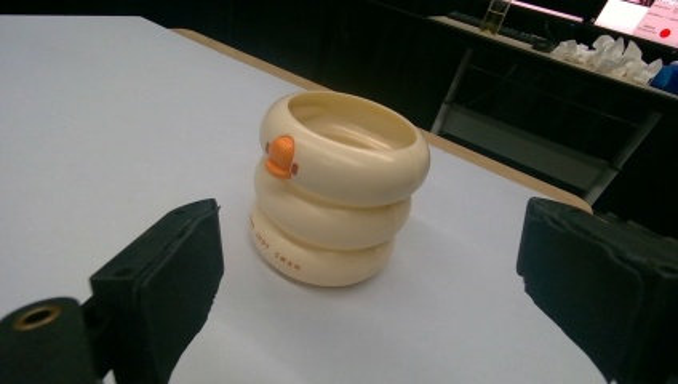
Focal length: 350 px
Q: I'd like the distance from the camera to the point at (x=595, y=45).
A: 1199 mm.
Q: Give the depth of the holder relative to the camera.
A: 176 mm.
